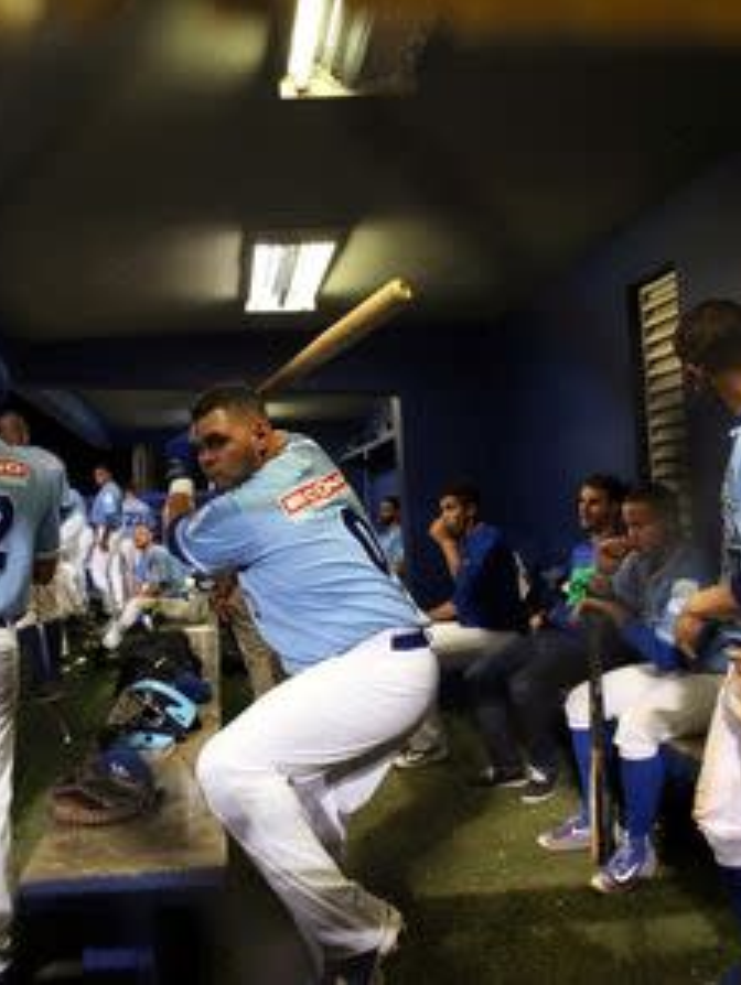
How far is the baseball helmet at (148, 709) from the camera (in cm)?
323.0
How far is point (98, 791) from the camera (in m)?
2.43
